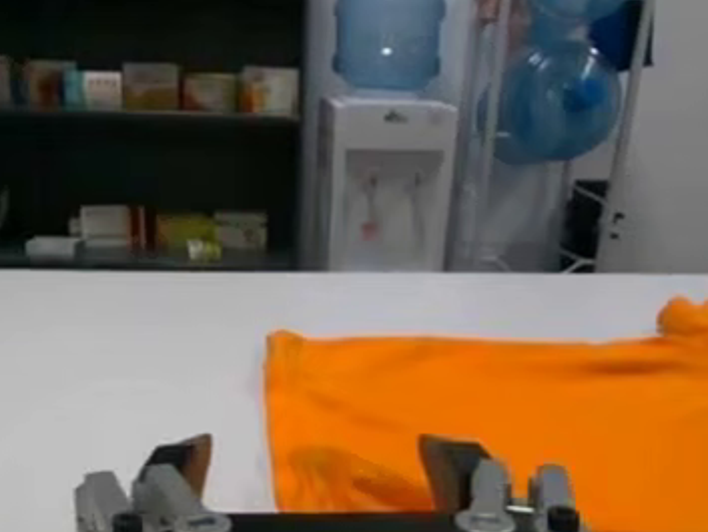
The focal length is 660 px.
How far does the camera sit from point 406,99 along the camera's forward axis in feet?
5.31

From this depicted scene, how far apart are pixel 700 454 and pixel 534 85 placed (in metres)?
1.33

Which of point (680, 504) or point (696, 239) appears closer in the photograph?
point (680, 504)

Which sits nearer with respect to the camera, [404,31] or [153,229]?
[404,31]

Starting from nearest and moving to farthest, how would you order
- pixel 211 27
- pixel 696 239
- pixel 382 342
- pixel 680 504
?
1. pixel 680 504
2. pixel 382 342
3. pixel 211 27
4. pixel 696 239

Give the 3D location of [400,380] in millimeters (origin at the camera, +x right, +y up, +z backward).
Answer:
(29, -75, -438)

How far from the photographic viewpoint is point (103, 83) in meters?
1.67

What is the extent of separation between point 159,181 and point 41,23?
20.08 inches

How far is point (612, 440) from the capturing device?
0.39 meters

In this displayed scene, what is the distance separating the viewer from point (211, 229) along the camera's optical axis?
1.80 metres

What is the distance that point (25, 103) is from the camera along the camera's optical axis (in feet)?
5.52

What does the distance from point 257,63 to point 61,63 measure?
1.711ft

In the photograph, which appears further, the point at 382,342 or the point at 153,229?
the point at 153,229

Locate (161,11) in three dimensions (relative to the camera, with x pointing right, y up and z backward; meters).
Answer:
(-0.513, 0.674, -1.741)

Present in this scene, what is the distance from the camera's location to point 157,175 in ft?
6.04

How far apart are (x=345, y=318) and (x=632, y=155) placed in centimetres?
175.4

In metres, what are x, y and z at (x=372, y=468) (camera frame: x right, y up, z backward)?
(0.008, -0.093, -0.301)

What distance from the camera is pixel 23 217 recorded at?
181.9 centimetres

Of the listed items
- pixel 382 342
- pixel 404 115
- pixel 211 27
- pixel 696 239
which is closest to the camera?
pixel 382 342

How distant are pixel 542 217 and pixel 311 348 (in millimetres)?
1700

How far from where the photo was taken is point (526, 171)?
200.4 centimetres

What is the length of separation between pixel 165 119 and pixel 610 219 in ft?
3.70

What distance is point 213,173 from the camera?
73.26 inches
